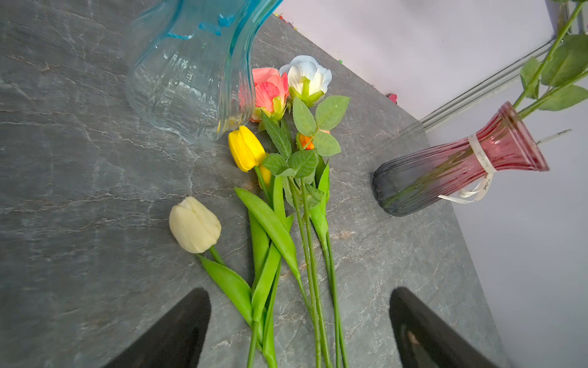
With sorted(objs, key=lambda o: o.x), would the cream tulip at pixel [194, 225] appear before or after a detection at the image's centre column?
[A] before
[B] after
[A]
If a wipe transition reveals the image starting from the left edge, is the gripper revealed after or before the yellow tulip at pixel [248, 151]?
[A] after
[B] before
[A]
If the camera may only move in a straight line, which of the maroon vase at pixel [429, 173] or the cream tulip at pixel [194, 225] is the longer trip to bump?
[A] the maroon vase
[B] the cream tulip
[A]
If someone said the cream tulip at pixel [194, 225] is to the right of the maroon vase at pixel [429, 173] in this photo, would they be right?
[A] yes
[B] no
[B]
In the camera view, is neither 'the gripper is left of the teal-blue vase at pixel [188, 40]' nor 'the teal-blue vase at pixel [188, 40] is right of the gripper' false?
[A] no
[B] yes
[A]
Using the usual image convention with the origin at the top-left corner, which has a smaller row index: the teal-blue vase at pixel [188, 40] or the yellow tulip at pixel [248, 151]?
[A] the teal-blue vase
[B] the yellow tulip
[A]
